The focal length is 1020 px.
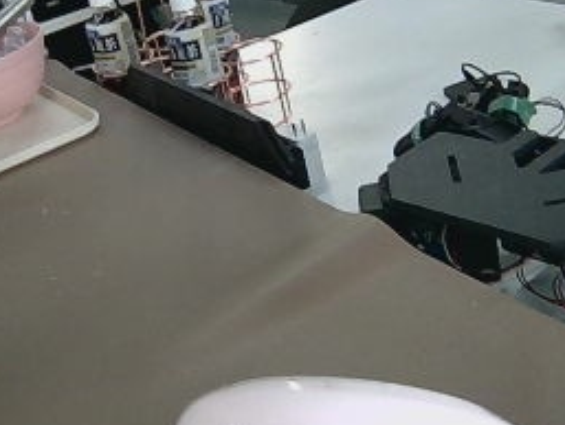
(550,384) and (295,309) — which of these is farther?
(295,309)

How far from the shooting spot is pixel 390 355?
0.697 metres

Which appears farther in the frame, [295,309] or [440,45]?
[440,45]

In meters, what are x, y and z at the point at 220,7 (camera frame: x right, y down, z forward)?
(-0.081, -0.270, 1.328)

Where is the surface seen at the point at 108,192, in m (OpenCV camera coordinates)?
(-0.178, -0.020, 1.037)

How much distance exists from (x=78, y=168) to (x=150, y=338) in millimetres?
380

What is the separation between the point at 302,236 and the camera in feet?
2.845

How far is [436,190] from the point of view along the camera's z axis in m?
0.846

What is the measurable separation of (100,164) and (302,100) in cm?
39.6

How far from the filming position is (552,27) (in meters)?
1.463

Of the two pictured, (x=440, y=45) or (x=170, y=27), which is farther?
(x=440, y=45)

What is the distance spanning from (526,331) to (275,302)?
19.3 cm

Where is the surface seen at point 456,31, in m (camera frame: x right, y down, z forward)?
(0.261, -0.272, 1.531)

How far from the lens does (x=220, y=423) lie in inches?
7.46

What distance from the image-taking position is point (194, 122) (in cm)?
111.9

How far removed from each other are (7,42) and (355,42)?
54.5cm

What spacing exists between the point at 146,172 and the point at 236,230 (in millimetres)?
196

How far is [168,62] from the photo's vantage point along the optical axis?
124.0 centimetres

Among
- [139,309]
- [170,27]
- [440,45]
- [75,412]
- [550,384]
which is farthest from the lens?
[440,45]

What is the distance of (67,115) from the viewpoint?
1.249 meters

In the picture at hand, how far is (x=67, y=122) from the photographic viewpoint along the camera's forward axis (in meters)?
1.236

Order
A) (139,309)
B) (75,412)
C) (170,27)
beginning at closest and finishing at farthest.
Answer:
(75,412), (139,309), (170,27)

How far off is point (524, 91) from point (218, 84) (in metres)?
0.383
